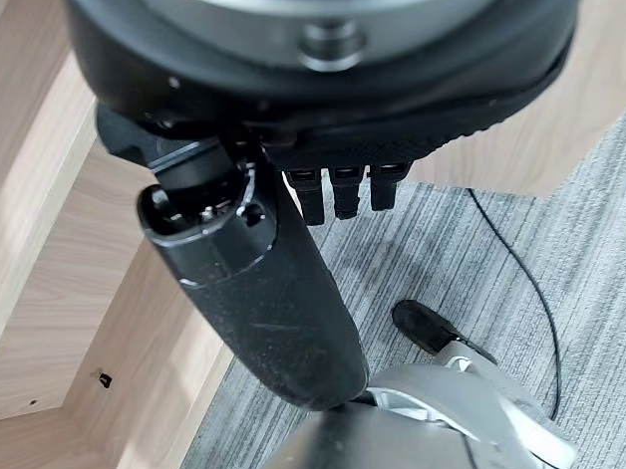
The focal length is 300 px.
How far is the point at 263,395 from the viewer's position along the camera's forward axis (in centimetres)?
63.8

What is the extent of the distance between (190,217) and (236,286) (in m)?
0.019

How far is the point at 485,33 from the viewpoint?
0.134ft

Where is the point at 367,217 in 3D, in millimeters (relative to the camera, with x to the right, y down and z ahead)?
(119, -37, 664)

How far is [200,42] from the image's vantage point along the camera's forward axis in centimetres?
4.0

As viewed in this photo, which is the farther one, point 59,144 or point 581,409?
point 581,409

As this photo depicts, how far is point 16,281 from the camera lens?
303mm

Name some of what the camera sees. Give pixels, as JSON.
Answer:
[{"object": "floor", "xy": [472, 267]}]

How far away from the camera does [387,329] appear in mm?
591

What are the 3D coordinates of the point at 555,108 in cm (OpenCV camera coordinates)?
(23.5, -12.2, 29.8)

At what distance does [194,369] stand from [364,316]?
14.61 inches

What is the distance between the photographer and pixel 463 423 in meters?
0.160

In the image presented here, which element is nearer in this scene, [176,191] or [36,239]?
[176,191]

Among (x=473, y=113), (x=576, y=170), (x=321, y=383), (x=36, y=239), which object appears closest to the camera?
(x=473, y=113)

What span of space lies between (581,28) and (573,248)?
0.426 metres

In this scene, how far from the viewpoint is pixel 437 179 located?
1.717ft

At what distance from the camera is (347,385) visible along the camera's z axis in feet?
0.412

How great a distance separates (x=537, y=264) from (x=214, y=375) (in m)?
0.654
